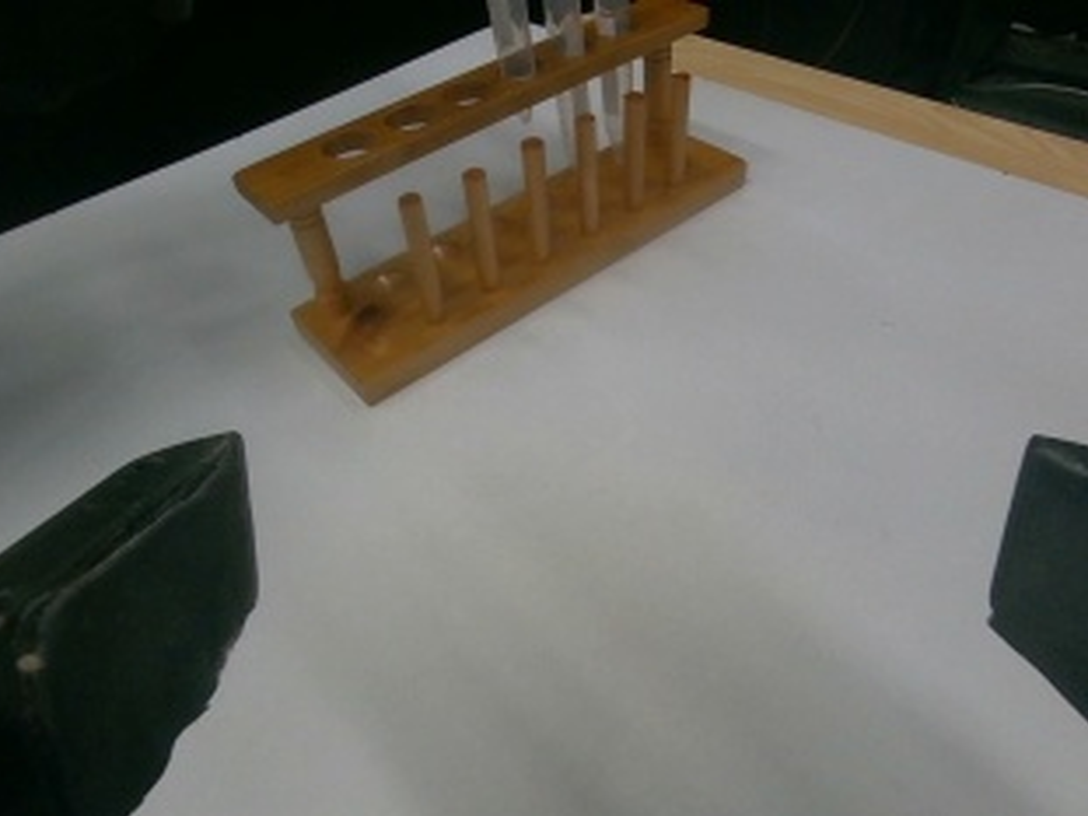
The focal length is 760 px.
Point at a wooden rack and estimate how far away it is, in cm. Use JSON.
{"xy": [390, 323], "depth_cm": 33.5}
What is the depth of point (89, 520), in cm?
6.7
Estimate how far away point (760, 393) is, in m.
0.31
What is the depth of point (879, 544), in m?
0.26
